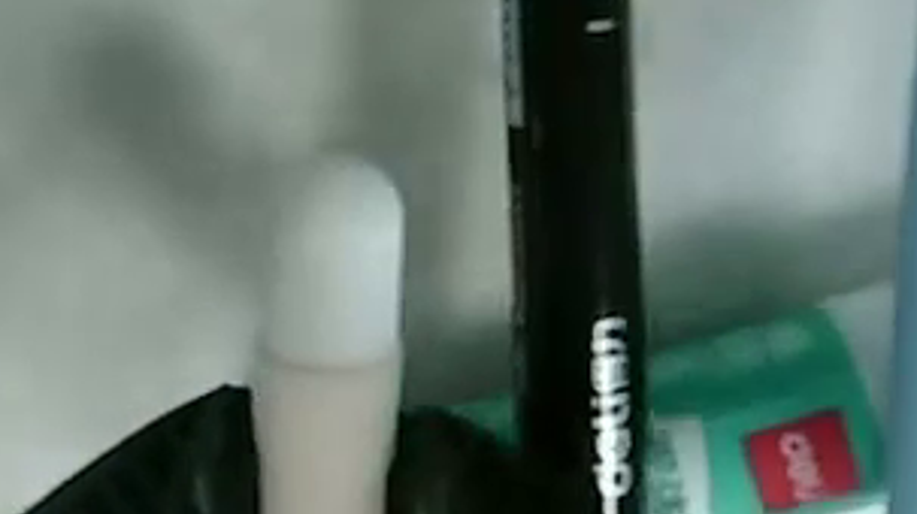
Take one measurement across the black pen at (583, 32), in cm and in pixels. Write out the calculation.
Physical size ≈ 1.1 cm
Opposite edges: (504, 35), (628, 31)
Size in pixels = √((628 - 504)² + (35 - 31)²) = 124 px
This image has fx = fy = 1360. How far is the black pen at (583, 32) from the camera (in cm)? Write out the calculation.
Distance from the camera = focal length × physical size / size in pixels = 1360 × 1.1 / 124 = 12.1 cm
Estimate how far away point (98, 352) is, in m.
0.142
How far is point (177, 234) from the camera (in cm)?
13.7
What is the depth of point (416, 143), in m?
0.134
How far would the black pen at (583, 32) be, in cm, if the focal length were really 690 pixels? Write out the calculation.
Distance from the camera = focal length × physical size / size in pixels = 690 × 1.1 / 124 = 6.1 cm
